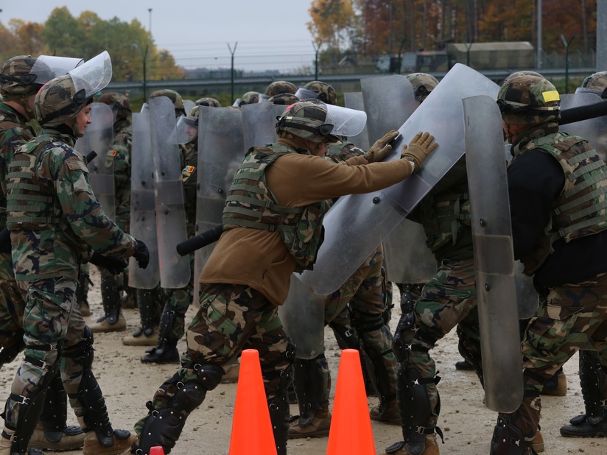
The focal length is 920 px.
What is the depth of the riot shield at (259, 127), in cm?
619.5
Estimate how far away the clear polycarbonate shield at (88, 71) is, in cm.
524.2
